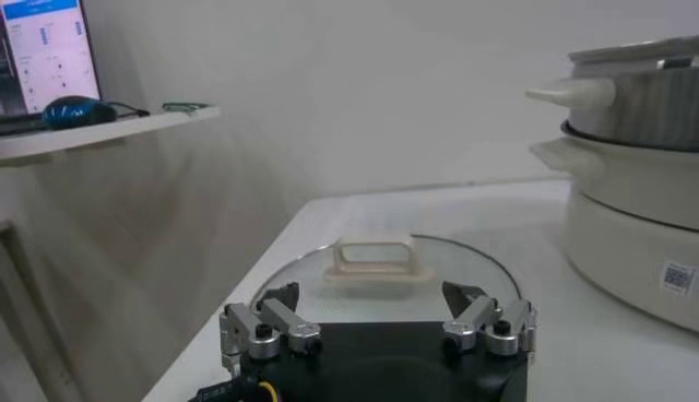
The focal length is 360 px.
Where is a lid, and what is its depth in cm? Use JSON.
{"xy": [355, 297], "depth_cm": 38.7}
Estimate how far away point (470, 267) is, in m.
0.413
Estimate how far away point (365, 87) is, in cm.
66.5
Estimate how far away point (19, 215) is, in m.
0.891
